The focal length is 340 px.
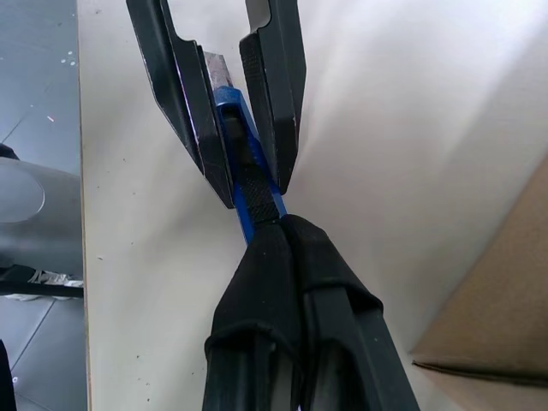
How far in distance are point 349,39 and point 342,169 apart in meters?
0.07

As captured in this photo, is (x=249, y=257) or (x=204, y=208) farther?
(x=204, y=208)

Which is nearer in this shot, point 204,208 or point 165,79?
point 165,79

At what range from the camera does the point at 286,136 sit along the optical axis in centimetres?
9.5

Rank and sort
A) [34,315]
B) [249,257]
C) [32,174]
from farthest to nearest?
[34,315]
[32,174]
[249,257]

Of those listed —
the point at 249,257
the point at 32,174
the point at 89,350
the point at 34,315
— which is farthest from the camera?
the point at 34,315

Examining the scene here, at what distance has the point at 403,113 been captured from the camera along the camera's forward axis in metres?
0.13

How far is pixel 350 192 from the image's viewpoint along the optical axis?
0.12 metres

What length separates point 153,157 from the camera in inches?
5.15

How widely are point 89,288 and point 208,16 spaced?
13.1 centimetres

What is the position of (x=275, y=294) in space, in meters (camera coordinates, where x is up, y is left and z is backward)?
(-0.017, -0.001, -0.061)

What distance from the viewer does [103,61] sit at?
0.16 m

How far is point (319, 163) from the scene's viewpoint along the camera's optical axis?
0.398ft

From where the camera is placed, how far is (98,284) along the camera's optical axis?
0.359 ft

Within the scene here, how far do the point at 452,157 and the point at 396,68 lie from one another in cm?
4.5

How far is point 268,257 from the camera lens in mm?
69

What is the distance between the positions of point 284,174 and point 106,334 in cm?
7.4

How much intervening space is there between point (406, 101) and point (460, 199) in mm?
45

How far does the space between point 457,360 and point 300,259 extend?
0.184ft

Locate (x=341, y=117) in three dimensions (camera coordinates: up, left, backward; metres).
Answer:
(0.033, -0.028, -0.130)

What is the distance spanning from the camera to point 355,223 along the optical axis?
0.11 metres

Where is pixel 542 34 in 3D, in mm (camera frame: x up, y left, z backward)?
(71, -116, -141)

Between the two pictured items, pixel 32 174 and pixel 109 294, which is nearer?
pixel 109 294
